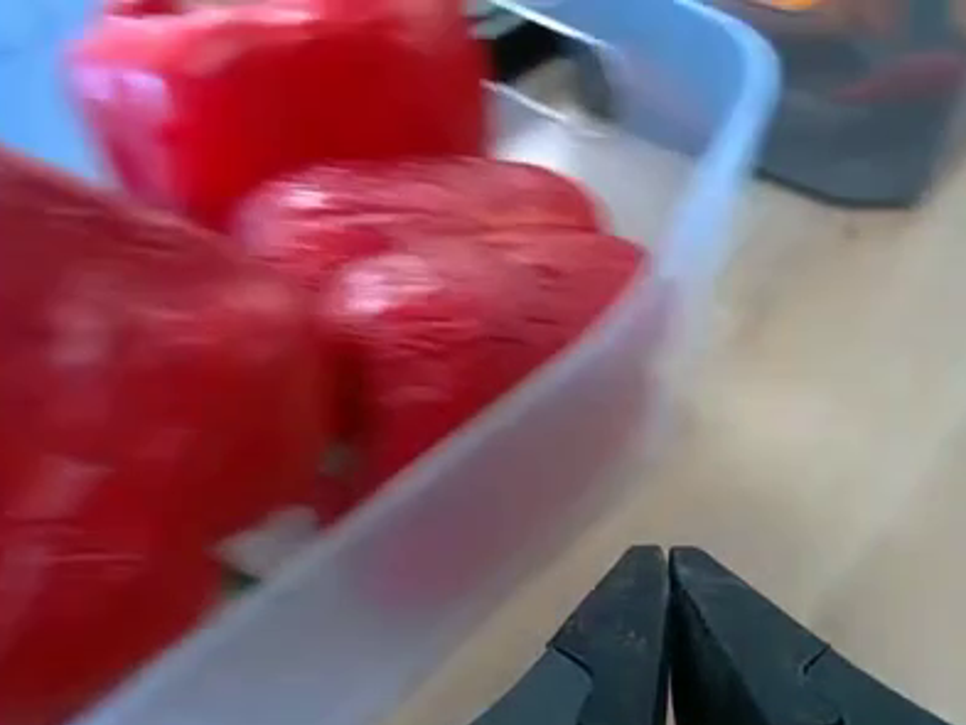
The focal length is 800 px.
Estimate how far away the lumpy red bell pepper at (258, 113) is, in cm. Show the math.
Physical size ≈ 6.8 cm
Endpoints: (84, 113), (483, 113)
Size in the image = 483 − 84 = 399 px
Depth = focal length × physical size / size in the image = 800 × 6.8 / 399 = 13.6 cm
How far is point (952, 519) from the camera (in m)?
0.17
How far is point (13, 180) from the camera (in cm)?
8.4
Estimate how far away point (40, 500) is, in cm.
8.1
